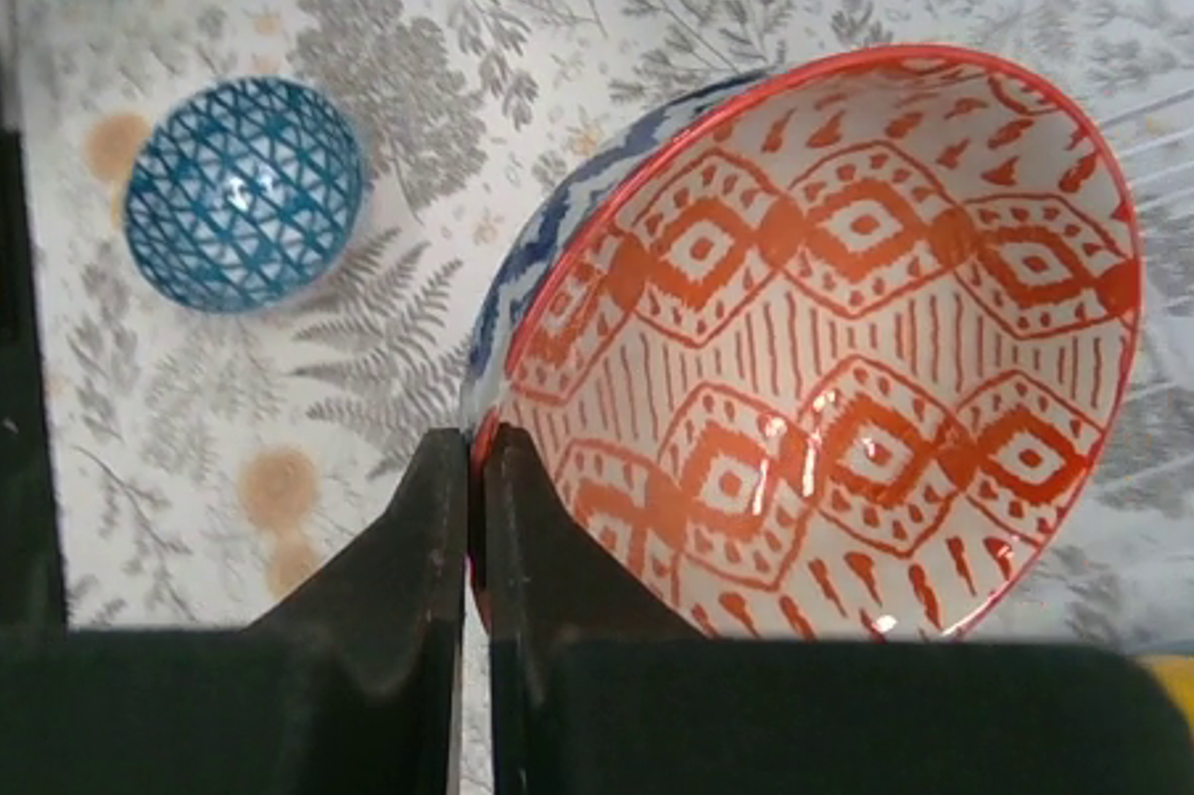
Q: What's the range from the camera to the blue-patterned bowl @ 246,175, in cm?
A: 52.8 cm
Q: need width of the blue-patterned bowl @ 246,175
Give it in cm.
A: 11.7 cm
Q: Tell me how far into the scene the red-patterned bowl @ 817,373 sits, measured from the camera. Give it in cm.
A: 19.1 cm
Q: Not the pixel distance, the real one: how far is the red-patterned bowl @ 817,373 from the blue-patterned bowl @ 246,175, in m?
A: 0.393 m
